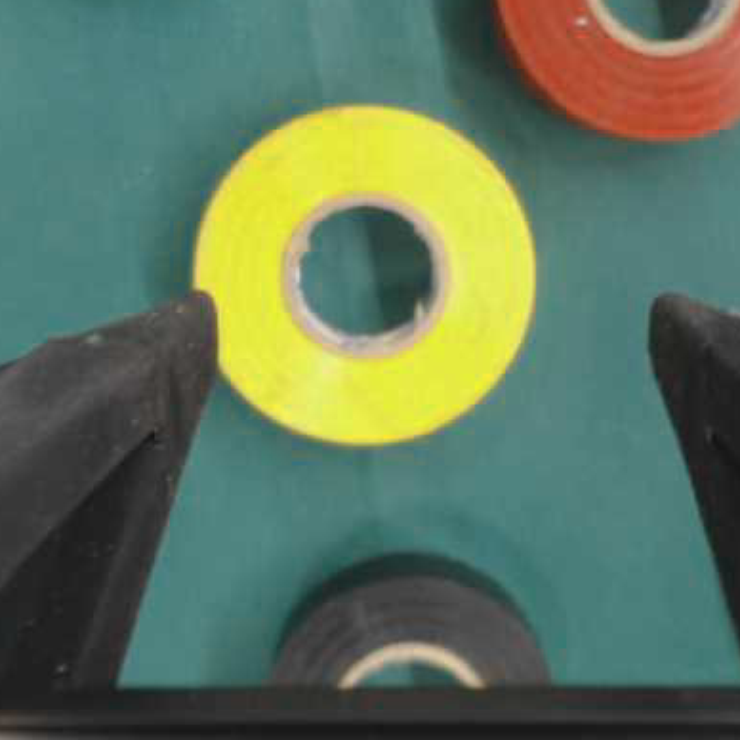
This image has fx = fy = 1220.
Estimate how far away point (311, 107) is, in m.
0.28
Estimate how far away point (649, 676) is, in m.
0.30
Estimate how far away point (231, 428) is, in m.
0.29
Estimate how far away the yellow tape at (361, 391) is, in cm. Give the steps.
Actual span ≈ 7.5 cm
Edge pixels: (317, 113), (418, 435)
Span in pixels = √((418 − 317)² + (435 − 113)²) = 337 px
Depth = focal length × actual span ÷ span in pixels = 1220 × 7.5 ÷ 337 = 27.2 cm
